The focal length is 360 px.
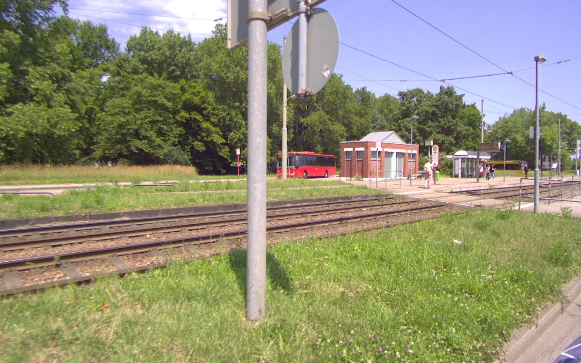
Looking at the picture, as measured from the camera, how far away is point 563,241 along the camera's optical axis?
5981 millimetres

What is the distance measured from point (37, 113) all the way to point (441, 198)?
2969 centimetres

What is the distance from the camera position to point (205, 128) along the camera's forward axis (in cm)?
4518

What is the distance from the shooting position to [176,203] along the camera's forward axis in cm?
1089

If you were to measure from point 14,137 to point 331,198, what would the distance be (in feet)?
80.8

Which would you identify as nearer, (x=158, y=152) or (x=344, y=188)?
(x=344, y=188)

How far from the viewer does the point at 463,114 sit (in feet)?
236

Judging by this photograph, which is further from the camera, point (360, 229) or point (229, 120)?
point (229, 120)

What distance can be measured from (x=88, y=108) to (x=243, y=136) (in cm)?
2102

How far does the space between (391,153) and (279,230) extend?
88.0ft

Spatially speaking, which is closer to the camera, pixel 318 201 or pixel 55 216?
pixel 55 216

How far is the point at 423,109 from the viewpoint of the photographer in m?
61.9

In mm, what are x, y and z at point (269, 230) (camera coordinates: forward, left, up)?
(7990, 462, -1052)

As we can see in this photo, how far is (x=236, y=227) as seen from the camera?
8272 mm

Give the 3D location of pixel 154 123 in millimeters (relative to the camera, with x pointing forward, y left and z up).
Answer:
(41242, 15829, 6452)

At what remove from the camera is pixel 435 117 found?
204 feet

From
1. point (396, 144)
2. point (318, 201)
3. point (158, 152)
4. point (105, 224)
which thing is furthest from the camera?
point (158, 152)

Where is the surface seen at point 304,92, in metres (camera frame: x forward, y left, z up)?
(2.53, -0.10, 0.61)

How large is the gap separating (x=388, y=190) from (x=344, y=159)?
47.0ft

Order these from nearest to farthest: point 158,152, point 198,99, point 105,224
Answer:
point 105,224 < point 158,152 < point 198,99

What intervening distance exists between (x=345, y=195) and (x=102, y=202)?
952cm

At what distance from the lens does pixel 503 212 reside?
830cm

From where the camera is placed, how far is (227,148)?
4675cm
